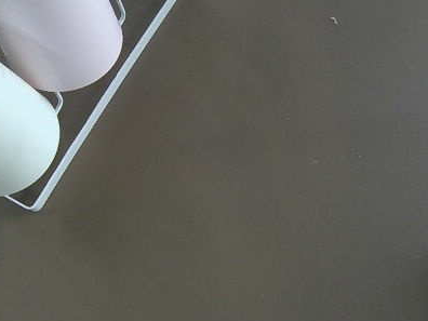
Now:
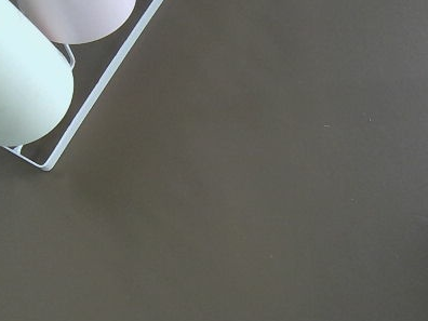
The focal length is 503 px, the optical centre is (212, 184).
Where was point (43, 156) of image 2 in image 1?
[32, 197]
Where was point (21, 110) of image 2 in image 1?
[6, 164]
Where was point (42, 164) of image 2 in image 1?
[31, 206]
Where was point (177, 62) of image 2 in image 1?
[166, 99]
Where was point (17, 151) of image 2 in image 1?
[6, 196]
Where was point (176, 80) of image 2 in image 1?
[165, 117]
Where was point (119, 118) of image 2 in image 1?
[108, 156]
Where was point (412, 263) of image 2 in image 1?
[402, 300]
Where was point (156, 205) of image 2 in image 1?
[145, 245]
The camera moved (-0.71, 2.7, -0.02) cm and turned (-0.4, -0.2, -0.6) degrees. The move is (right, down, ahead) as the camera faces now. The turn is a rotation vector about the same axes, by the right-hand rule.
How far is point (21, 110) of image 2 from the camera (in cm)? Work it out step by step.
Same point in image 1: (6, 164)
Lens distortion: small
Corrected for the turn = (6, 164) rotated by (0.4, 0.2, 0.6) degrees = (8, 158)
Parallax in y = 158 - 110 = 48 px
Pixels from centre = 158 - 184 = -26 px
Depth = (focal length × move down - pixels from centre × move ahead) / parallax = (503 × 2.7 - (-26) × (-0.02)) / 48 = (1358.1 - 0.52) / 48 = 1357.58 / 48 = 28.3 cm
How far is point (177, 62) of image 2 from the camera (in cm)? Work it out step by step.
Same point in image 1: (166, 99)
Lens distortion: small
Corrected for the turn = (166, 99) rotated by (0.4, 0.2, 0.6) degrees = (169, 95)
Parallax in y = 95 - 62 = 33 px
Pixels from centre = 95 - 184 = -89 px
Depth = (focal length × move down - pixels from centre × move ahead) / parallax = (503 × 2.7 - (-89) × (-0.02)) / 33 = (1358.1 - 1.78) / 33 = 1356.32 / 33 = 41.1 cm
